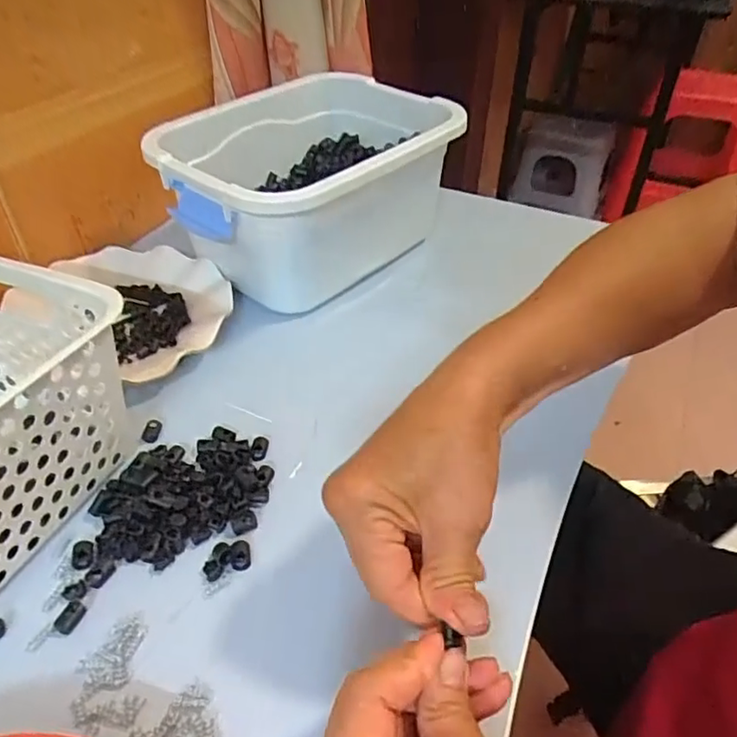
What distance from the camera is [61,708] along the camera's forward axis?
0.280 m

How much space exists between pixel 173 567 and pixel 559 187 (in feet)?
6.453

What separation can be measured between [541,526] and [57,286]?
33.4cm

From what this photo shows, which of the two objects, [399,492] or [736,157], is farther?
[736,157]

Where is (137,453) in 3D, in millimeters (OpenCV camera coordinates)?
(-151, 56, 395)

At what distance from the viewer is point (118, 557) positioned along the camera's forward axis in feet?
1.107

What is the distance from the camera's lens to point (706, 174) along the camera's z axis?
197.6 centimetres

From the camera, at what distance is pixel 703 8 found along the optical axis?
1.291 meters

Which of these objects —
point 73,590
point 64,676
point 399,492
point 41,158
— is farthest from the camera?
point 41,158

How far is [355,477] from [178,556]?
0.144m

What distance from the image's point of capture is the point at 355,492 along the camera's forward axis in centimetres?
25.3

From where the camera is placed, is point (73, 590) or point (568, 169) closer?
point (73, 590)

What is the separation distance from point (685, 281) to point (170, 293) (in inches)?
15.61

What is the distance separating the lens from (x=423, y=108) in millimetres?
568

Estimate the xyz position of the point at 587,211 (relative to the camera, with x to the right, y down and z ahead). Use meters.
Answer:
(0.781, -0.559, 2.140)

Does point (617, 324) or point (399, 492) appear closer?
point (399, 492)

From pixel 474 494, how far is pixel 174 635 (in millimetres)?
176

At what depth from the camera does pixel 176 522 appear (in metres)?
0.348

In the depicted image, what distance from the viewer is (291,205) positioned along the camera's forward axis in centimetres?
42.5

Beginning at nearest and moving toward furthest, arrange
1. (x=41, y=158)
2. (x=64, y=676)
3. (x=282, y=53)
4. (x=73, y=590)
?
(x=64, y=676) < (x=73, y=590) < (x=41, y=158) < (x=282, y=53)

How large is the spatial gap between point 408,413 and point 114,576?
7.61 inches

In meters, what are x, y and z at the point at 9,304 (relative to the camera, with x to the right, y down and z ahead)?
(-0.227, -0.040, 0.380)

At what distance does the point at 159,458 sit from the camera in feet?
1.275
